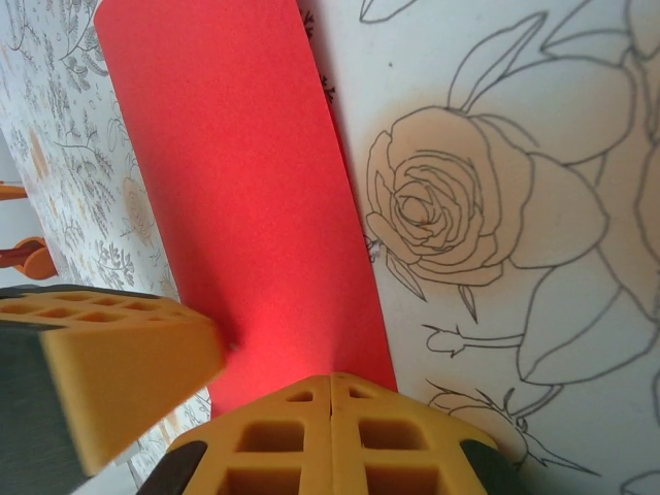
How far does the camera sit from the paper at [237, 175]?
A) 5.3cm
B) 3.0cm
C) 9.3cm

C) 9.3cm

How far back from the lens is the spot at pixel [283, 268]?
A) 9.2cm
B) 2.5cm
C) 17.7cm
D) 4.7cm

A) 9.2cm

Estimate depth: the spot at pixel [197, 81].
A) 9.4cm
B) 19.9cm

A) 9.4cm

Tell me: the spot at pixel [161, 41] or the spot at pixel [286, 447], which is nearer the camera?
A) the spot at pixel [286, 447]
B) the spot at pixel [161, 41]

A) the spot at pixel [286, 447]

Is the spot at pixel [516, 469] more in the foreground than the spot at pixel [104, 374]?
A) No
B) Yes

B) Yes

